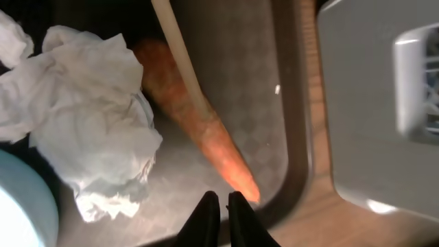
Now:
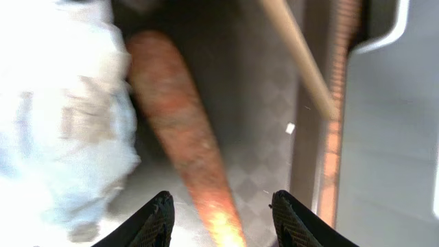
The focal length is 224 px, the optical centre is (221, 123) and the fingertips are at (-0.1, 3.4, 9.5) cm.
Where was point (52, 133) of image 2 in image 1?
[98, 132]
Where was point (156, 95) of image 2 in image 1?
[163, 87]
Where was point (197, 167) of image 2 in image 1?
[207, 135]
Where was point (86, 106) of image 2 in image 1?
[116, 106]
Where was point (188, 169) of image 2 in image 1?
[201, 137]
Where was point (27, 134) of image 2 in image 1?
[81, 137]
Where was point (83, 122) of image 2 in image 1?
[117, 119]
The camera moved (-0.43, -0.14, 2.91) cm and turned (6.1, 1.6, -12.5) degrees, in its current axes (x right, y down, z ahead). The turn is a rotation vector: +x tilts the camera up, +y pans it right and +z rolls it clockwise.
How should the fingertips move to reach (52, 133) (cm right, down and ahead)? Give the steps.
Same point in image 1: (98, 132)
Lens distortion: small
Corrected for the turn = (98, 132) rotated by (-6.1, -1.6, 12.5) degrees = (88, 128)
Shift in x = 88 - 52 = 36 px
Pixels from centre = 88 - 221 = -133 px
Depth = (focal length * move right - pixels from centre * move ahead) / shift = (224 * (-0.43) - (-133) * 2.91) / 36 = (-96.32 - (-387.03)) / 36 = 290.71 / 36 = 8.1 cm
Right of the camera = (x - centre x) * depth / focal length = (52 - 221) * 8.1 / 224 = -6.1 cm
Down from the camera = (y - centre y) * depth / focal length = (133 - 123) * 8.1 / 224 = 0.4 cm
From the fingertips = (right, down, depth) - fingertips = (-6.1, 0.4, 8.1) - (-0.1, 3.4, 9.5) = (-6.0, -3.0, -1.4) cm
Between the fingers? no
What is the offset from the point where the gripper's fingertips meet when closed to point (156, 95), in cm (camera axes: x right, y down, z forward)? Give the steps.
Same point in image 1: (163, 87)
Lens distortion: small
Corrected for the turn = (163, 87) rotated by (-6.1, -1.6, 12.5) degrees = (164, 99)
Shift in x = 164 - 156 = 8 px, too small to triangulate
Depth by eye: about 9.2 cm
Right of the camera = (x - centre x) * depth / focal length = (156 - 221) * 9.2 / 224 = -2.7 cm
Down from the camera = (y - centre y) * depth / focal length = (95 - 123) * 9.2 / 224 = -1.1 cm
From the fingertips = (right, down, depth) - fingertips = (-2.7, -1.1, 9.2) - (-0.1, 3.4, 9.5) = (-2.6, -4.5, -0.3) cm
Between the fingers? no
